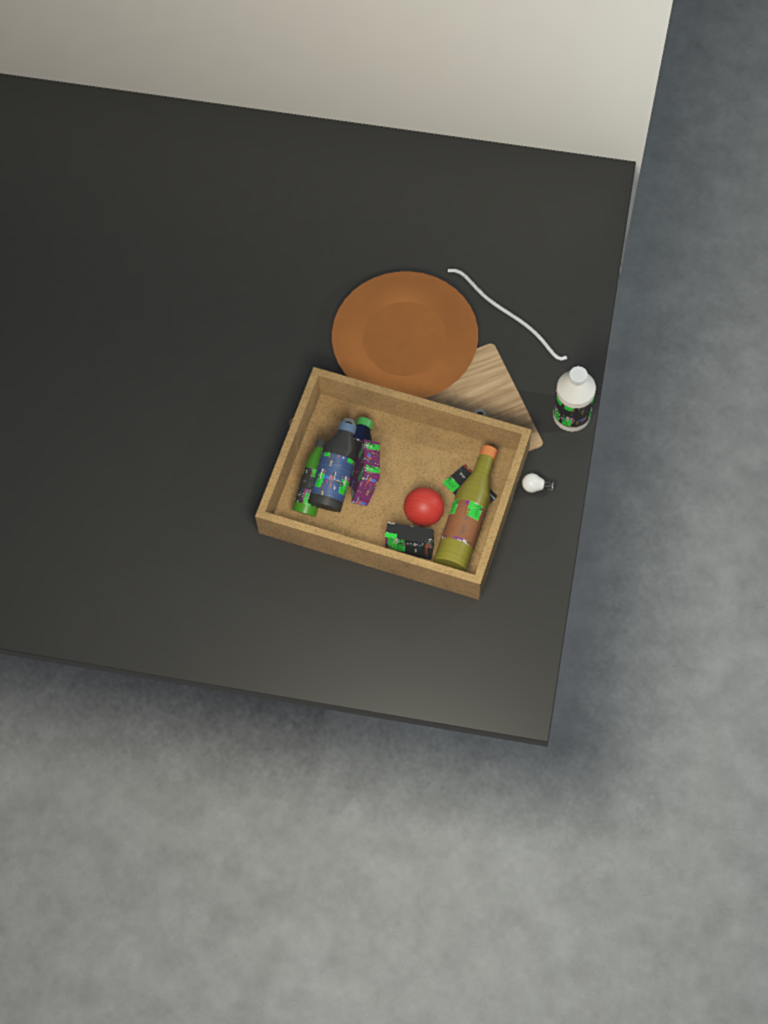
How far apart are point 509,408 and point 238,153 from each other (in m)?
0.74

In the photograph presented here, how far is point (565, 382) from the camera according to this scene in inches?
119.48

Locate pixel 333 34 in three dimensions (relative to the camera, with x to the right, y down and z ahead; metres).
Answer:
(-0.091, -0.856, 3.172)

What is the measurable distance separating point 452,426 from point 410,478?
0.390 ft

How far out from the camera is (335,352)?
3.19m

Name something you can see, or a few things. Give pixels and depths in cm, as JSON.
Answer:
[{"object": "bottle", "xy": [467, 515], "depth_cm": 301.1}]

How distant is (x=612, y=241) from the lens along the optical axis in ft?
10.79

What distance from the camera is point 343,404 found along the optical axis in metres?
3.17

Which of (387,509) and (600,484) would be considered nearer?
(387,509)

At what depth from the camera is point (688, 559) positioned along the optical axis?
385.4 cm

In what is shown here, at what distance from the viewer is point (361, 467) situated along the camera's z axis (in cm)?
298.5

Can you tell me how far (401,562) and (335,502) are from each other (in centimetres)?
15.1

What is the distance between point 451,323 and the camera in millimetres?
3221

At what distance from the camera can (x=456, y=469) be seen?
3.11 m

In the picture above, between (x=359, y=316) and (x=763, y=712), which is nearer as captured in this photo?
(x=359, y=316)

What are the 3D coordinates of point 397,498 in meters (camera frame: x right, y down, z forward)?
(0.024, -0.024, 3.093)

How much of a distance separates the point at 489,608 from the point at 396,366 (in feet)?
1.61

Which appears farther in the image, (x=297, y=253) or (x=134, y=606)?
(x=297, y=253)
